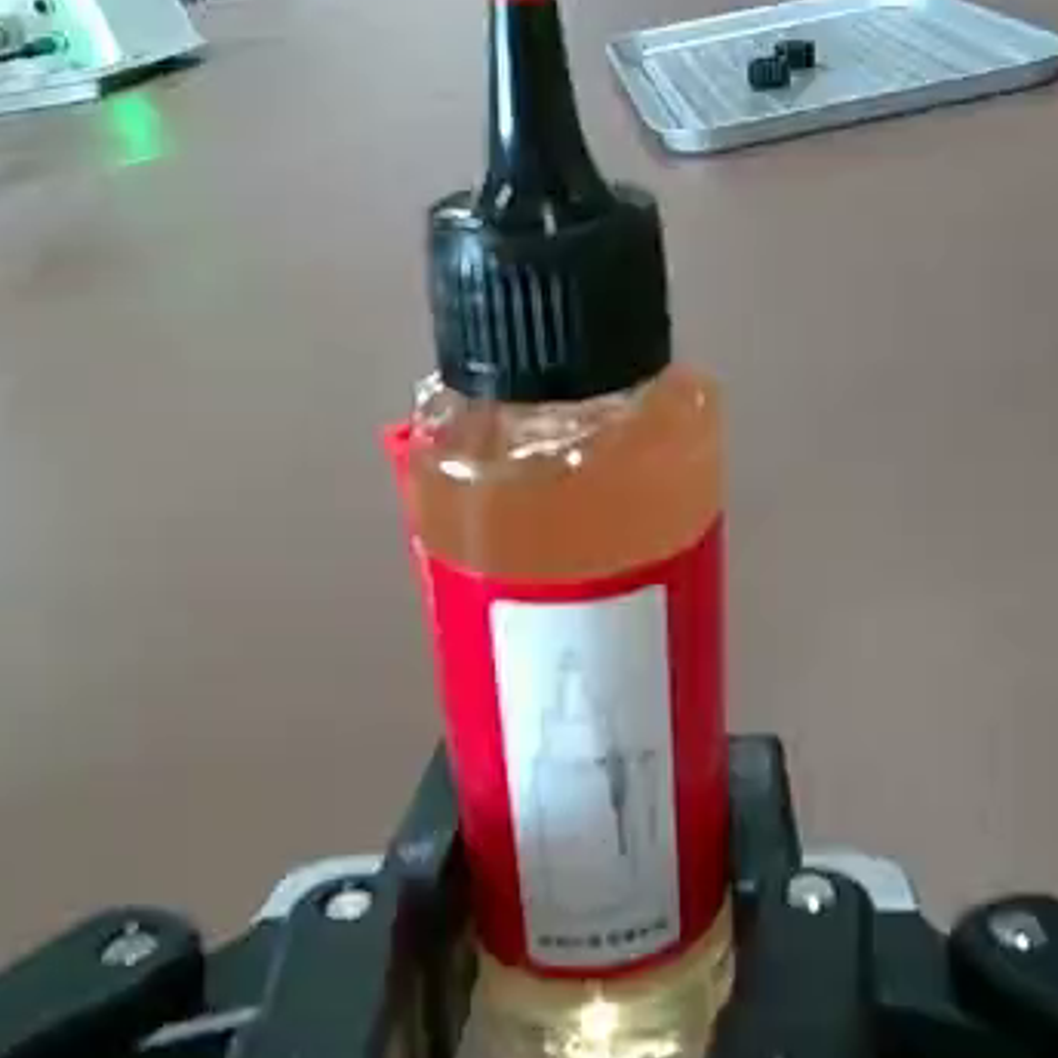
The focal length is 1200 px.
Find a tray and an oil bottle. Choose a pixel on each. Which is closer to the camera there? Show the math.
Tray: pixel (902, 47), depth ≈ 63.3 cm
Oil bottle: pixel (561, 441), depth ≈ 10.5 cm
Comparison: 10.5 < 63.3
Answer: oil bottle
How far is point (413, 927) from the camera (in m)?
0.11
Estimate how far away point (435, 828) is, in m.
0.13
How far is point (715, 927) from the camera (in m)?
0.13
